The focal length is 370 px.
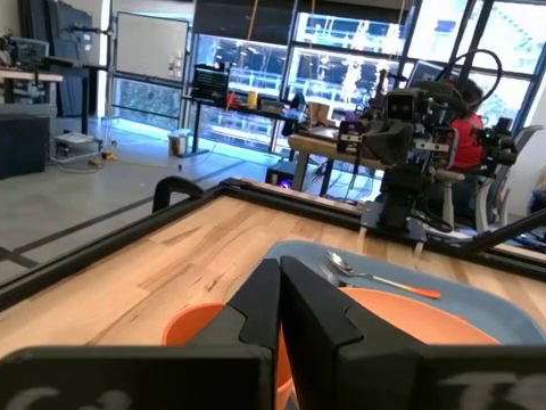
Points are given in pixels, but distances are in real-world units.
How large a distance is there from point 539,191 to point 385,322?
14.702 feet

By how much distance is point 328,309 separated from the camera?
0.07 metres

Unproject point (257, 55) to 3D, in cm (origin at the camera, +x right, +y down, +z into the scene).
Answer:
(-21.7, -200.4, 494.6)

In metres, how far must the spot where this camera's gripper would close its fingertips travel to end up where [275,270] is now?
0.01

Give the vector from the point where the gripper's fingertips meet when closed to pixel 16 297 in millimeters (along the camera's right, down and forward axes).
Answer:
(-265, 75, 245)

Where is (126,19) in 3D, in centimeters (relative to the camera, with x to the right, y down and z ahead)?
(-209.4, -264.2, 510.2)

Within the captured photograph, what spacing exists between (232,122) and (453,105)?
4.85 m

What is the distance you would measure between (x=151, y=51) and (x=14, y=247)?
392.0 cm

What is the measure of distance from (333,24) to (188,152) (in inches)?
101.26

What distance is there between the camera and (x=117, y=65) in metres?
5.29

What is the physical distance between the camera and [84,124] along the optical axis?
14.885 feet

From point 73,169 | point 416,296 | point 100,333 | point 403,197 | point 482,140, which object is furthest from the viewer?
point 73,169

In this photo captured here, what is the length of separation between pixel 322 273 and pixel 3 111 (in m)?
3.77

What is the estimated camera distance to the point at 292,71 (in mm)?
4939

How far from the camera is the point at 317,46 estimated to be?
482.5cm

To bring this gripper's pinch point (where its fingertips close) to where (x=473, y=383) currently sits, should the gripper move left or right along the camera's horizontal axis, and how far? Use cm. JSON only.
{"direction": "right", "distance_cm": 1.9}

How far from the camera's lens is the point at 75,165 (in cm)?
381.9

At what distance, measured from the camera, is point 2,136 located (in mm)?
2975

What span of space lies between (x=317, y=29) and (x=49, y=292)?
504.2 cm

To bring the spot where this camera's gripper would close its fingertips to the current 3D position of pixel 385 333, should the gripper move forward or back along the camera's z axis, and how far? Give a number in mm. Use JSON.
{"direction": "back", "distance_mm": 46}

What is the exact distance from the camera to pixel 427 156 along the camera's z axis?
1.891 ft

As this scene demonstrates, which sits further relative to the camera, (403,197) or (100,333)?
(403,197)

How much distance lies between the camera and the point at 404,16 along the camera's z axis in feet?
15.05

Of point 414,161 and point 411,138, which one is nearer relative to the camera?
point 411,138

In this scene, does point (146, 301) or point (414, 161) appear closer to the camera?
point (146, 301)

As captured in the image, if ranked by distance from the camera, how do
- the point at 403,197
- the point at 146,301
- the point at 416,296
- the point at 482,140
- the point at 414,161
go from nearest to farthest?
the point at 146,301 → the point at 416,296 → the point at 414,161 → the point at 403,197 → the point at 482,140

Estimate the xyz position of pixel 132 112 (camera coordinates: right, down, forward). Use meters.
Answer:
(-2.133, -1.403, 5.424)
